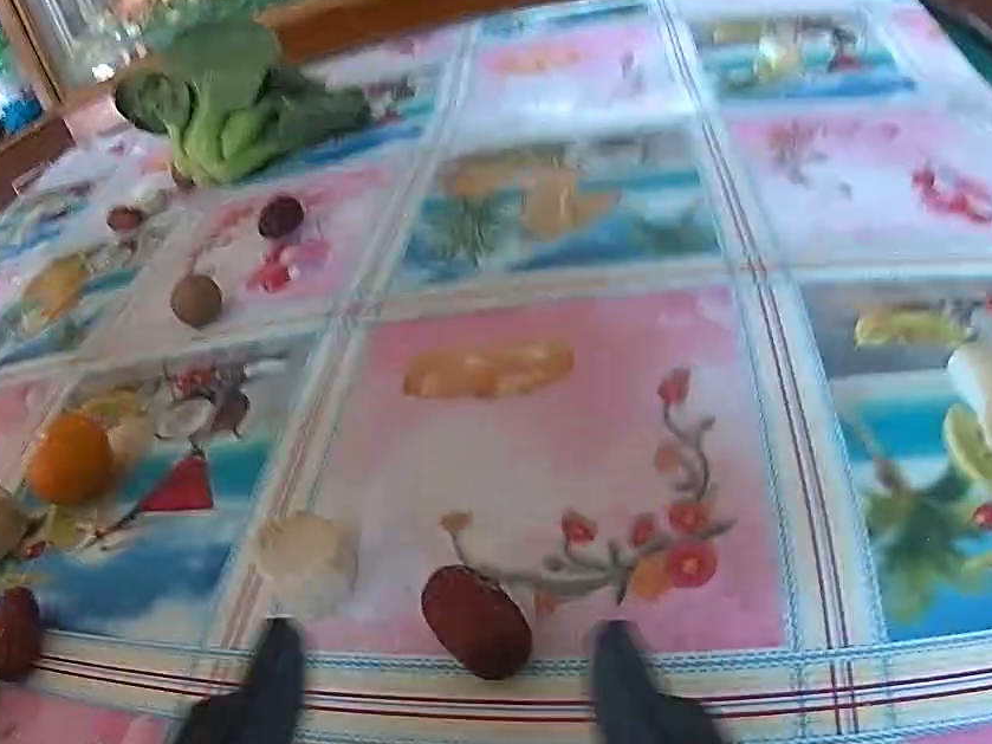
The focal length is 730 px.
How far apart are the orange seen at (72, 465) and the brown round fruit seen at (472, 615) in real space, point to point? A rough figure will do. Around 15cm.
Next: overall length of the brown round fruit seen at (472, 615). A rough figure will do. Probably 3cm.
